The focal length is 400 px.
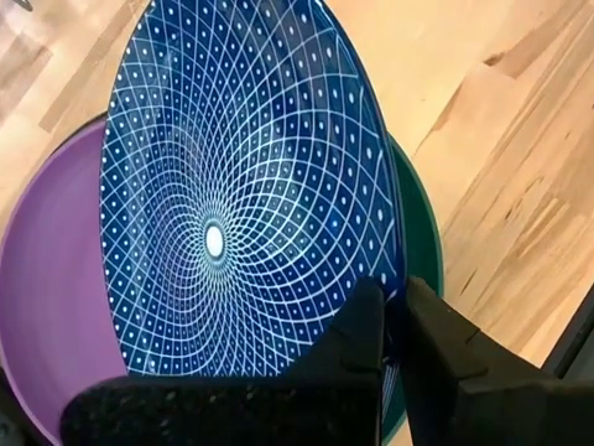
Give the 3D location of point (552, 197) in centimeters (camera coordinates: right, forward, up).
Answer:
(16.7, 24.5, 1.7)

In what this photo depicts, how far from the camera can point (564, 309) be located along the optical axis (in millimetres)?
232

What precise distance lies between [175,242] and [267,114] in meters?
0.083

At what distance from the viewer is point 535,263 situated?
24.1 centimetres

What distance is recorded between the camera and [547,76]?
25.9cm

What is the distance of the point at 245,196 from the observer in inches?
6.13

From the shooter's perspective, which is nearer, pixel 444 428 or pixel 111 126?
pixel 444 428

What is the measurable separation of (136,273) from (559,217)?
25.4 cm

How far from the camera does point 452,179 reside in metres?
0.263

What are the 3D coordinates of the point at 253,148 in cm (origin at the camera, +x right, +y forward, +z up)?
(-1.6, 15.0, 2.7)

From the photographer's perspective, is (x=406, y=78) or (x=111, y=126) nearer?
(x=111, y=126)

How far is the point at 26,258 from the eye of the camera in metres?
0.254

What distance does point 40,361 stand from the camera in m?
0.247

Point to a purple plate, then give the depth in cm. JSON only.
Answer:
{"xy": [52, 285], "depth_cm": 25.8}

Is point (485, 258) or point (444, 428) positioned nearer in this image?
point (444, 428)

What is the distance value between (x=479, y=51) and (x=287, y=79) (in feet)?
0.692

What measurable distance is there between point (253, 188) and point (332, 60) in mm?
59

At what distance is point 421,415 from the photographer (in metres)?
0.072
